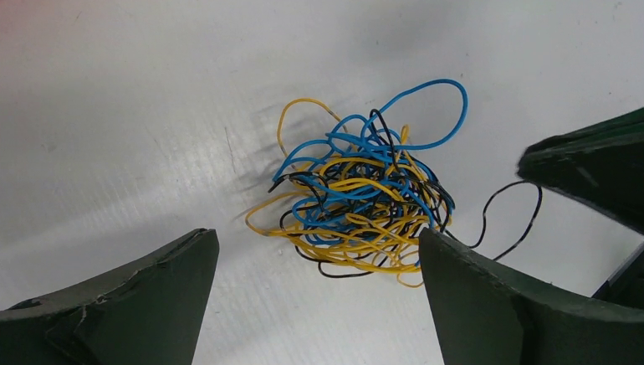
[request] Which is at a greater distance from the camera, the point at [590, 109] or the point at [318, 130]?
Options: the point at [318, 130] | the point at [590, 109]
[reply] the point at [590, 109]
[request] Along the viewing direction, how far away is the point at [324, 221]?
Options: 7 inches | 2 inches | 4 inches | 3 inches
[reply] 7 inches
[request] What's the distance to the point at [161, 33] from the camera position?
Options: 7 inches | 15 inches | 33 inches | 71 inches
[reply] 7 inches
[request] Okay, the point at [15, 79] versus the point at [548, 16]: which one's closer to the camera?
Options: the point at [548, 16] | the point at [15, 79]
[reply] the point at [15, 79]
